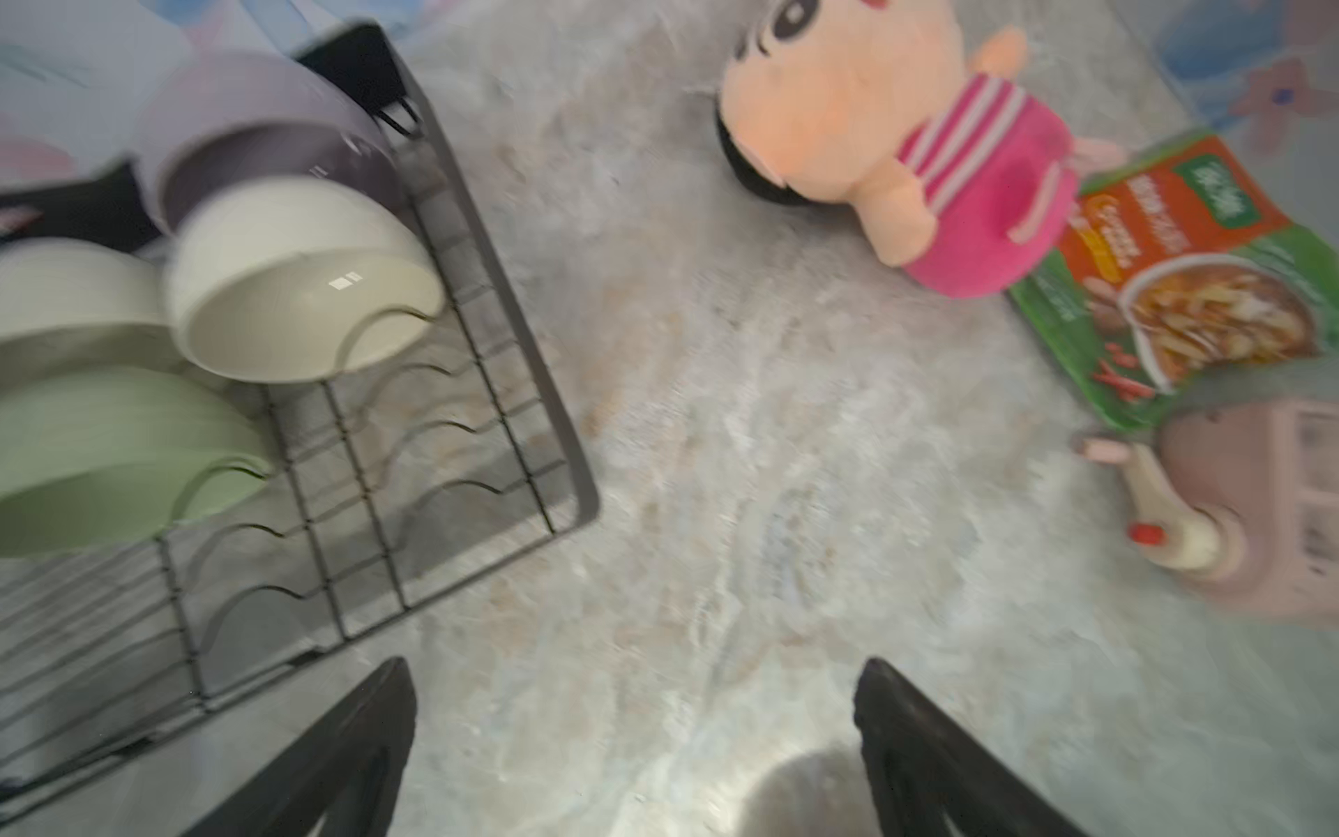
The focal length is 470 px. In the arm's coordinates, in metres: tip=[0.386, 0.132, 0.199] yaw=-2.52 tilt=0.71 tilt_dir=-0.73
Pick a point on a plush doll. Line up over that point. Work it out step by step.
Plush doll: at (942, 159)
Where the gripper would land: (701, 587)
Gap right in the picture ≈ 0.122 m
Gap up in the picture ≈ 0.191 m
Picture right, in the arm's axes = (cos(yaw), sin(yaw)) = (cos(-2.52), sin(-2.52)) = (-0.813, -0.582)
Picture up, in the arm's axes = (-sin(yaw), cos(yaw)) = (0.582, -0.813)
Move = gap right × picture right + gap up × picture up = 0.122 × (-0.813, -0.582) + 0.191 × (0.582, -0.813) = (0.012, -0.226) m
Target = tip + move = (0.386, 0.132) + (0.012, -0.226) = (0.398, -0.094) m
Length of the move = √(0.012² + (-0.226)²) = 0.226 m
Lined up before the move (within 0.02 m)? 0.226 ≥ 0.02, so no
